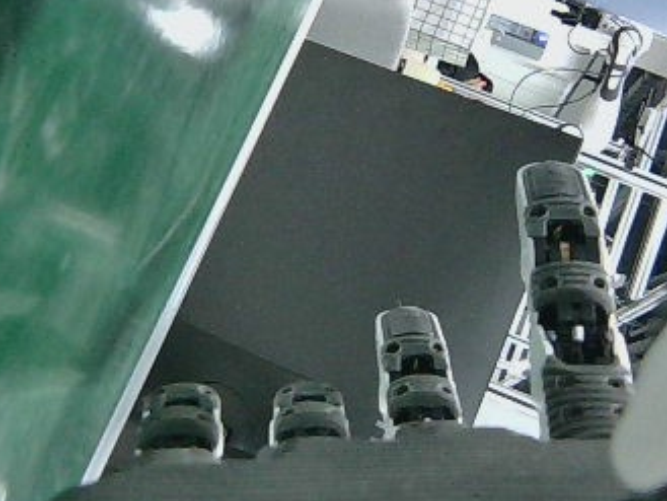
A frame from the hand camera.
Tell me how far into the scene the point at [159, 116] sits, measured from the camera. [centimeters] 17.5 centimeters
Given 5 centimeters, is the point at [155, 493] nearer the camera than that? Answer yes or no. no
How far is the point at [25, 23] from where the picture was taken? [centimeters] 10.1 centimeters
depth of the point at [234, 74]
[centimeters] 23.0 centimeters
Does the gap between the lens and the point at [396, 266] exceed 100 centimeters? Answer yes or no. no
